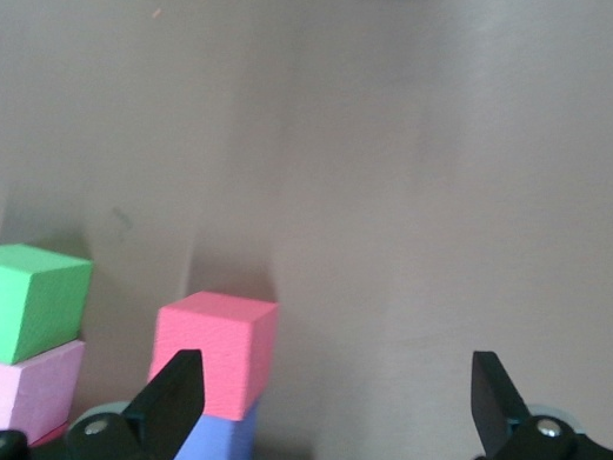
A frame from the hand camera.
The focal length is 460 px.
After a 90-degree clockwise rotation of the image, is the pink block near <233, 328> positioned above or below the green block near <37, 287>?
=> below
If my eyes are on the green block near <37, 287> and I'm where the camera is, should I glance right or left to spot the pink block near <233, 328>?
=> right
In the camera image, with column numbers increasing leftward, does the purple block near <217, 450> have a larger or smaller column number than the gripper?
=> larger
